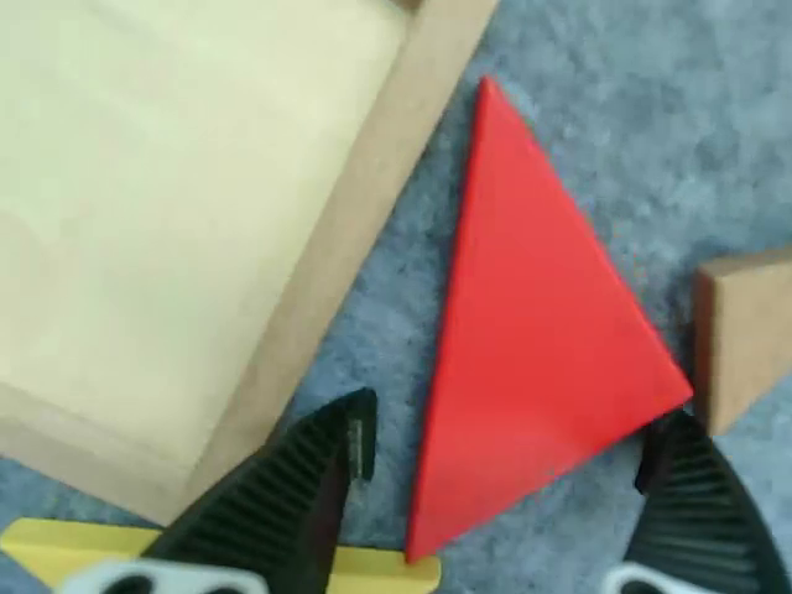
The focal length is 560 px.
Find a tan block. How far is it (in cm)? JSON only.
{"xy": [743, 335], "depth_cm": 9.9}
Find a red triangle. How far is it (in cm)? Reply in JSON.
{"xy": [532, 335], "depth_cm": 10.1}
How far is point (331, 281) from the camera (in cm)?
9.7
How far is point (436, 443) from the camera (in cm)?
10.8
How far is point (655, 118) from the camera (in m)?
0.096
